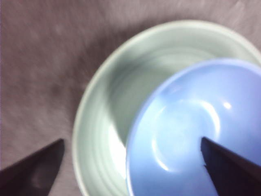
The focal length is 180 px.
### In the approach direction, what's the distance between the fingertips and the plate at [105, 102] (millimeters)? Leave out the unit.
42

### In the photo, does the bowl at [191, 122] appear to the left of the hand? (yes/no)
No

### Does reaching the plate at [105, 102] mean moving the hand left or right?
left

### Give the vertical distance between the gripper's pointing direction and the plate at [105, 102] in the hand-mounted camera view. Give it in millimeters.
12 up

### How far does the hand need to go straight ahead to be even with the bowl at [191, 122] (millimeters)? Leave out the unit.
59

